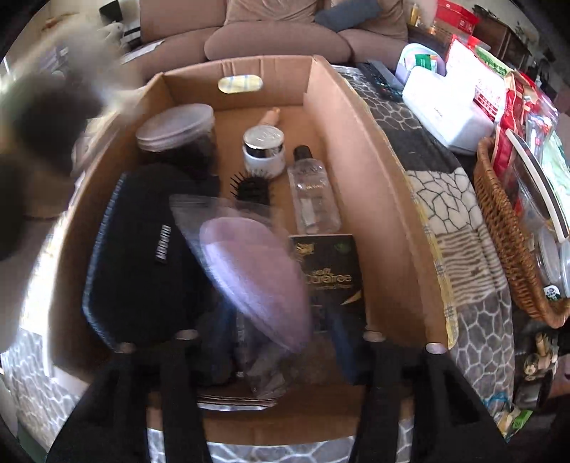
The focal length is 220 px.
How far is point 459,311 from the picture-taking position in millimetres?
162

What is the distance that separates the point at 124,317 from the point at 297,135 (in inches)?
10.18

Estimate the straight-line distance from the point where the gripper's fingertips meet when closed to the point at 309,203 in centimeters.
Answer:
9.1

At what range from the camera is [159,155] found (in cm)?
16.7

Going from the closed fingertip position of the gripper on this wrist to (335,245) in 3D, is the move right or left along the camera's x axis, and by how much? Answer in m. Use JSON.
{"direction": "right", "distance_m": 0.040}

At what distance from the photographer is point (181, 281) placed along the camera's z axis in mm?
132

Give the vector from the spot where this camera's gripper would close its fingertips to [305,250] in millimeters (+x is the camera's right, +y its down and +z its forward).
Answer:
(18, -26, 29)

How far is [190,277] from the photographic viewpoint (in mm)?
139

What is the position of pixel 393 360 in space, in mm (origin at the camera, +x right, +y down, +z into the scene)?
(40, 44, 61)

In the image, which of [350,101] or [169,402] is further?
[350,101]

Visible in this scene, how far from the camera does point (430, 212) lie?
0.215m

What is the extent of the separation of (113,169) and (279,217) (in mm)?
159

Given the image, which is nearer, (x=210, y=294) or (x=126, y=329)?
(x=126, y=329)

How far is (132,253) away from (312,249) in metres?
0.123

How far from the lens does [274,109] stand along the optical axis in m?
0.261

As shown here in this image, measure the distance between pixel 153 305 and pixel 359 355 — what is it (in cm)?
11.4

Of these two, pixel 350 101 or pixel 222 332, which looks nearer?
pixel 222 332

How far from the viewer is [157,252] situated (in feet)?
0.411

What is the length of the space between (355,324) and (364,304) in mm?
62

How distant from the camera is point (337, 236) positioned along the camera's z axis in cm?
16.3

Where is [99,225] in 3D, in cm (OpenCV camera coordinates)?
(-14.0, -0.9, 12.8)

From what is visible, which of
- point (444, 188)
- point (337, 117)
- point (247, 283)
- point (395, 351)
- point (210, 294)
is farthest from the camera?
point (444, 188)

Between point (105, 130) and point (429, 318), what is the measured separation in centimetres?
28.8

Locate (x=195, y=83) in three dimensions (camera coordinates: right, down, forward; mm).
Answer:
(-117, -212, 232)

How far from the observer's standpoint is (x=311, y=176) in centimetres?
19.5

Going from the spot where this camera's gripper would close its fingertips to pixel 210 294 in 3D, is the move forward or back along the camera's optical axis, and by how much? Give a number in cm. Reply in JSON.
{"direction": "forward", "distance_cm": 2.0}

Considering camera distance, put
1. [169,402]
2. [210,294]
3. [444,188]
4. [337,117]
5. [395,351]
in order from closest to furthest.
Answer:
[169,402]
[395,351]
[210,294]
[337,117]
[444,188]
